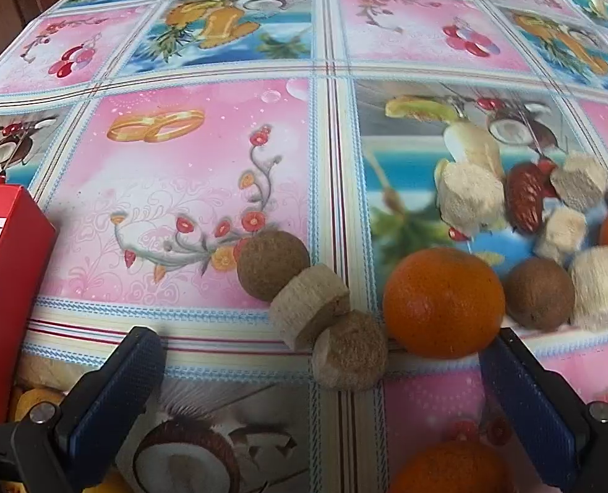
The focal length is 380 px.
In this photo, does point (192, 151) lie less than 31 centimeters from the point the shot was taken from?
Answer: yes
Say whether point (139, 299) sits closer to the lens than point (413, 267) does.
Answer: no
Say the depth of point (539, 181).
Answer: The camera is 12.9 centimeters from point (539, 181).
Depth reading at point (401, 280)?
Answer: It's 9.9 centimeters away.
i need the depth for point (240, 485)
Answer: The camera is 9.2 centimeters from point (240, 485).
